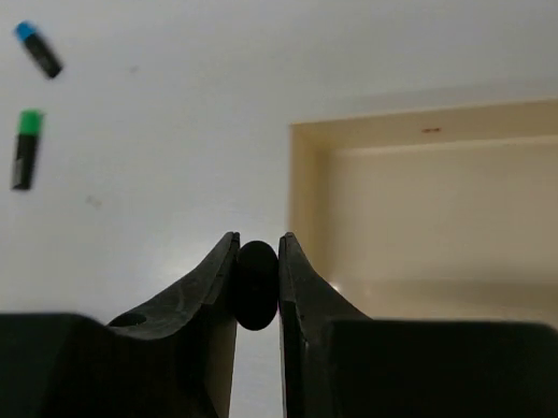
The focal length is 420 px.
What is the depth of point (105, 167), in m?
0.499
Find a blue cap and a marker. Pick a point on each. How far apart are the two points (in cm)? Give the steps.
Blue cap: pixel (26, 29), depth: about 60.0 cm
Marker: pixel (31, 118), depth: about 55.9 cm
Offset across the image: about 13.9 cm
Depth offset = 60.0 - 55.9 = 4.1 cm
Distance = sqrt(offset across the image^2 + depth offset^2) = sqrt(13.9^2 + 4.1^2) = 14.5 cm
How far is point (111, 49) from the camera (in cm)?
53.6
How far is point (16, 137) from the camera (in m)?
0.564
